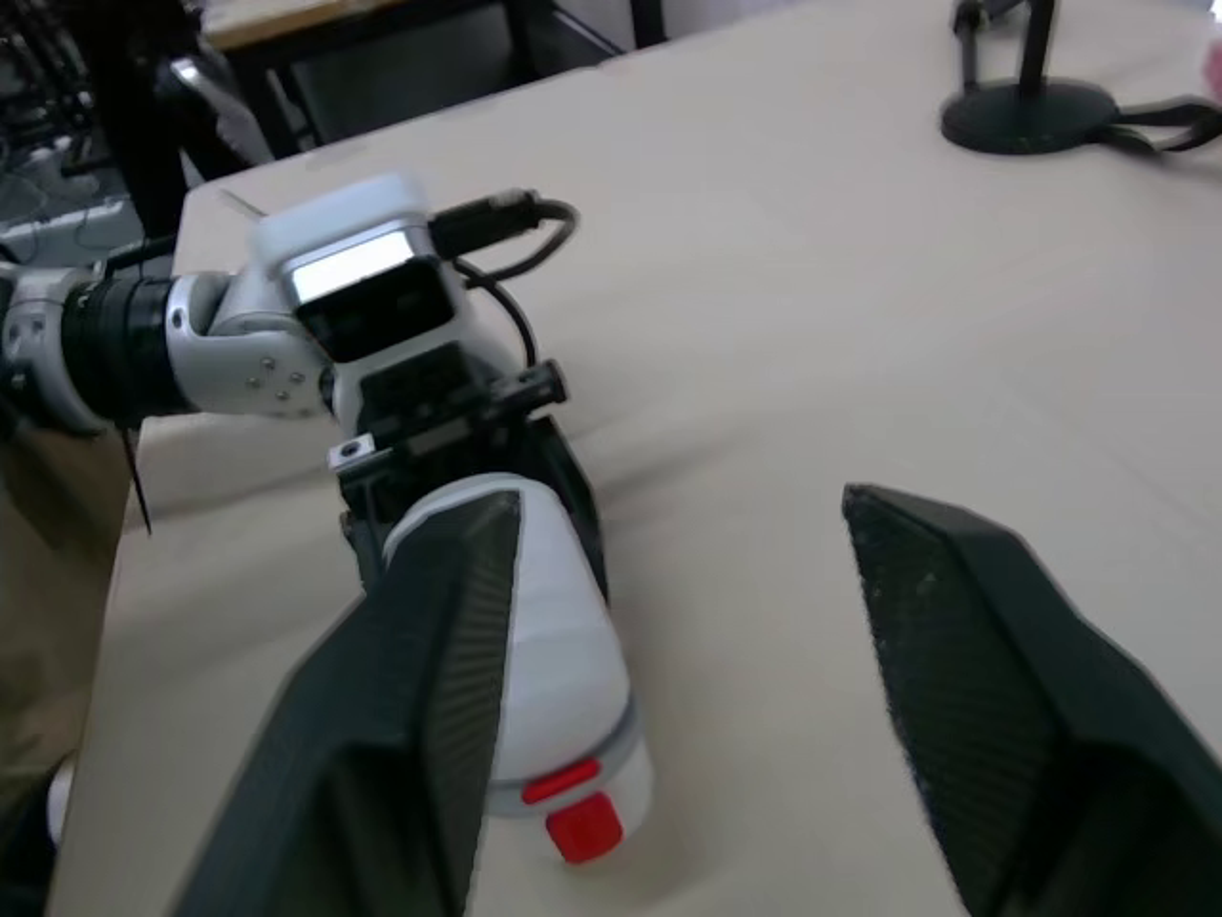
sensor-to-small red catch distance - 166 mm
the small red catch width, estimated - 16 mm
